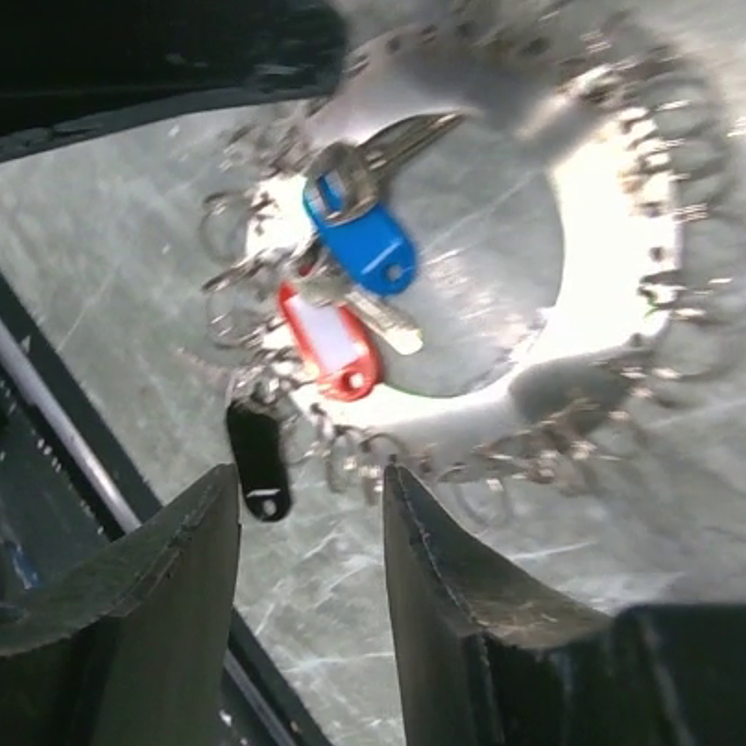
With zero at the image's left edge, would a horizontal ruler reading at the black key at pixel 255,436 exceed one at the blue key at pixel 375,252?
no
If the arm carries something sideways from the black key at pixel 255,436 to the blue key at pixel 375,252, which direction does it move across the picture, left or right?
right
